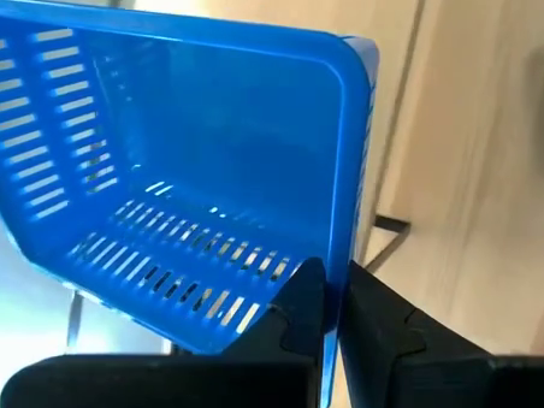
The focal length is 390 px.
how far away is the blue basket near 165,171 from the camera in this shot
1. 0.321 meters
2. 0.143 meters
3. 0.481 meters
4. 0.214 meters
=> 4.
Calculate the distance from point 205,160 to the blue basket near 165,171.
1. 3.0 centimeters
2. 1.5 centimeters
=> 1.
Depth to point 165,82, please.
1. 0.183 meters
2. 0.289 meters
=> 1.
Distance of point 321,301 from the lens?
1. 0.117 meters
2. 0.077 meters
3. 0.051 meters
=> 2.
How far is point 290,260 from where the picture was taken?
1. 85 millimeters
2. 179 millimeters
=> 2.
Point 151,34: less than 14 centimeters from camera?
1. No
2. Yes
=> 2.
